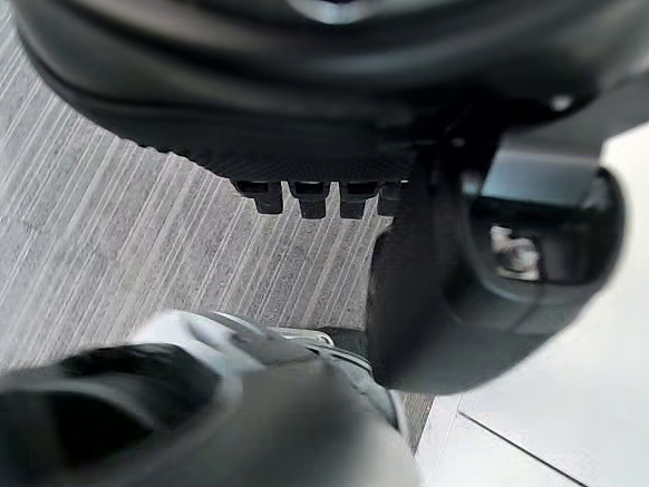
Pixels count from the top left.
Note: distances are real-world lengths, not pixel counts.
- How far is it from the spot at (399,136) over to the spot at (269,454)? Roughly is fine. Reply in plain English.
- About 103 millimeters, straight-line.
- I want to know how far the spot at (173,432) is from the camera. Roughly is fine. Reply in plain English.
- Approximately 98 millimeters.
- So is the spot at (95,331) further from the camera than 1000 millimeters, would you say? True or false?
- False
